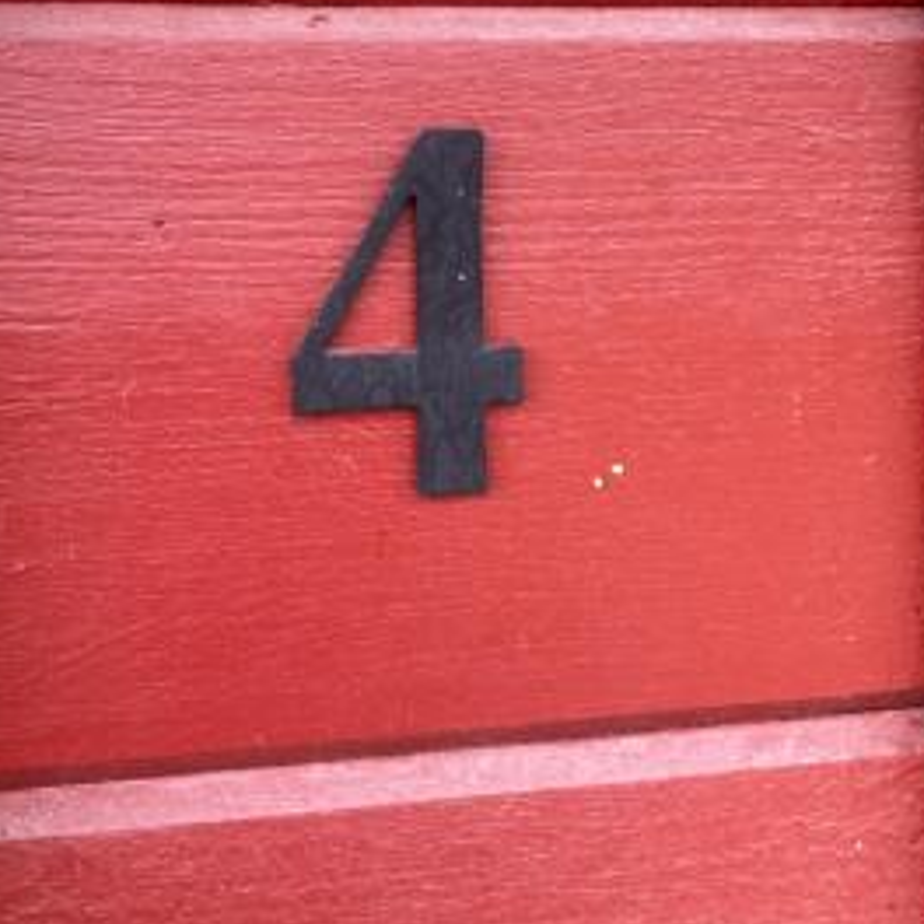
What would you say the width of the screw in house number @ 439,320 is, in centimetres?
5.2 cm or so.
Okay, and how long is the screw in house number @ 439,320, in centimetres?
Somewhere around 9.1 cm.
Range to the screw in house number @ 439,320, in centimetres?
Estimated at 54.5 cm.
